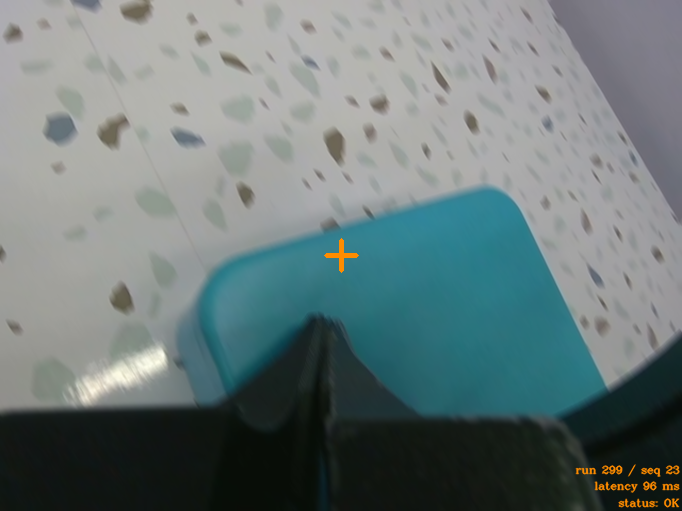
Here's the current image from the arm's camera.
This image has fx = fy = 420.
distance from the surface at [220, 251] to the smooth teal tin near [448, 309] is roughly 12 centimeters
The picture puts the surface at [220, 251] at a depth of 21 centimeters.
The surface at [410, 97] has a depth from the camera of 32 centimeters.
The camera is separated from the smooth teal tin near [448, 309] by 18 centimeters.
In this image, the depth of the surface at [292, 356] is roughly 10 centimeters.
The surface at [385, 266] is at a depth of 17 centimeters.
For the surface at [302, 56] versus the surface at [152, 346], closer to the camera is the surface at [152, 346].
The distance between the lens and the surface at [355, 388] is 8 centimeters.
